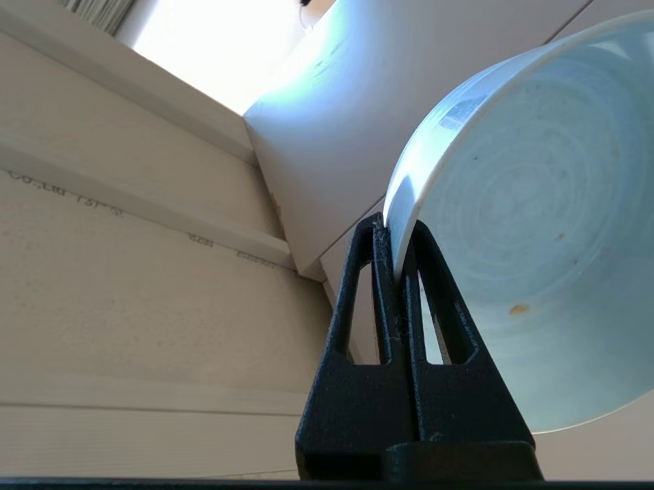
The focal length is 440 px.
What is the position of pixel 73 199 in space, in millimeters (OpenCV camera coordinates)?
(-212, -38, 384)

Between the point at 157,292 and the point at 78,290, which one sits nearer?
the point at 78,290

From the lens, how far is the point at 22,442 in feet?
0.789

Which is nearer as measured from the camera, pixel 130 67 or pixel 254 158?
pixel 130 67

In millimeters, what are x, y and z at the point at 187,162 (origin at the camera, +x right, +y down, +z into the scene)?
(-172, -102, 562)

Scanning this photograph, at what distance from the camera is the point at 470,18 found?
46.7cm

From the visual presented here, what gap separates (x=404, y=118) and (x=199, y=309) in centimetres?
29.2

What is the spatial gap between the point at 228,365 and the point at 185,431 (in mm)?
78

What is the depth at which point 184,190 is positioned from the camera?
0.513 meters

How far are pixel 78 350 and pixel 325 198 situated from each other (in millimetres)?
313

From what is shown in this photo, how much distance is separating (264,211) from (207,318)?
23.7cm

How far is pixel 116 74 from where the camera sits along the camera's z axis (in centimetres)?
54.5

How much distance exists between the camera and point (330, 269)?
502 millimetres

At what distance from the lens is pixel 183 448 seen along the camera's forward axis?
0.304 meters

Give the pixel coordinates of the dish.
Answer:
(597, 218)

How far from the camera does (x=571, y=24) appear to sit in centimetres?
39.0

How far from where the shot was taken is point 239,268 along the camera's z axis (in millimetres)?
491

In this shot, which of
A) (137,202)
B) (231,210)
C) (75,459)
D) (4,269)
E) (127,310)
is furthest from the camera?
(231,210)
